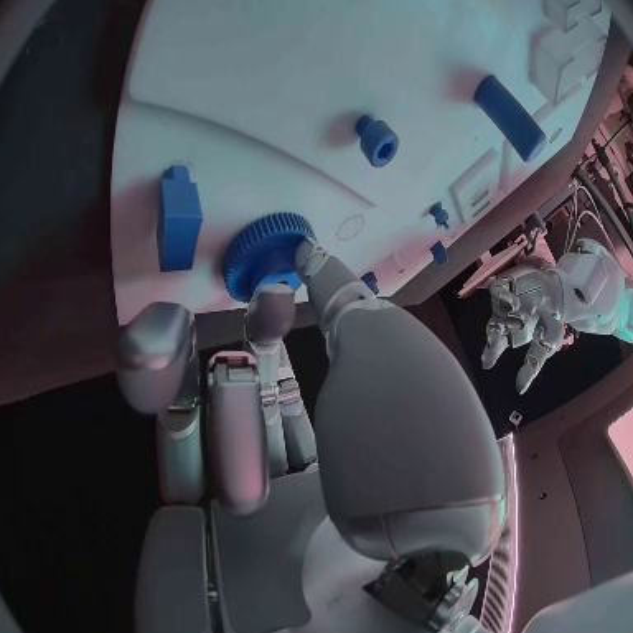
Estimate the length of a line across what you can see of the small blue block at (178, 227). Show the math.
Actual size ≈ 3.0 cm
Opposite edges: (176, 271), (183, 168)
Apparent size = √((183 - 176)² + (271 - 168)²) = 103 px
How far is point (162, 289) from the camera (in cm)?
10.4
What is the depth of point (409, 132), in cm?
8.2
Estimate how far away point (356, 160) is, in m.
0.086
